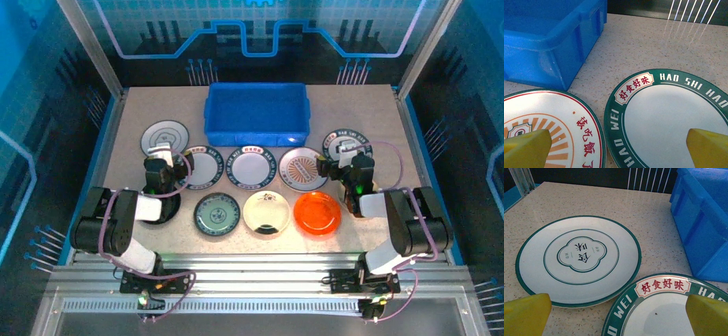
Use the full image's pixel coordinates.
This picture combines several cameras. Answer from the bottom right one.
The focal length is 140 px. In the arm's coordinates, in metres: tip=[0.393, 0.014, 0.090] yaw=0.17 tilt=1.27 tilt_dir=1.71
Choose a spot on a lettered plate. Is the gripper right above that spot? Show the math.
Lettered plate: at (661, 308)
Going straight down, the gripper lands at: (612, 329)
Gap right in the image ≈ 0.060 m
Gap up in the image ≈ 0.028 m
Image right, in the arm's axes = (cos(yaw), sin(yaw)) = (cos(0.17), sin(0.17)) = (0.986, 0.169)
Image up, in the arm's axes = (-sin(yaw), cos(yaw)) = (-0.169, 0.986)
Move = gap right × image right + gap up × image up = 0.060 × (0.986, 0.169) + 0.028 × (-0.169, 0.986) = (0.054, 0.038) m
Goal = tip + move = (0.393, 0.014) + (0.054, 0.038) = (0.447, 0.052) m
Distance to move = √(0.054² + 0.038²) = 0.066 m
Lined up (within 0.02 m)? 0.066 ≥ 0.02, so no
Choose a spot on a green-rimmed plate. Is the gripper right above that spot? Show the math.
Green-rimmed plate: at (579, 258)
Going straight down, the gripper lands at: (612, 329)
Gap right in the image ≈ -0.055 m
Gap up in the image ≈ 0.102 m
Image right, in the arm's axes = (cos(yaw), sin(yaw)) = (cos(0.17), sin(0.17)) = (0.986, 0.169)
Image up, in the arm's axes = (-sin(yaw), cos(yaw)) = (-0.169, 0.986)
Move = gap right × image right + gap up × image up = -0.055 × (0.986, 0.169) + 0.102 × (-0.169, 0.986) = (-0.071, 0.091) m
Goal = tip + move = (0.393, 0.014) + (-0.071, 0.091) = (0.322, 0.105) m
Distance to move = √((-0.071)² + 0.091²) = 0.115 m
Lined up (within 0.02 m)? 0.115 ≥ 0.02, so no
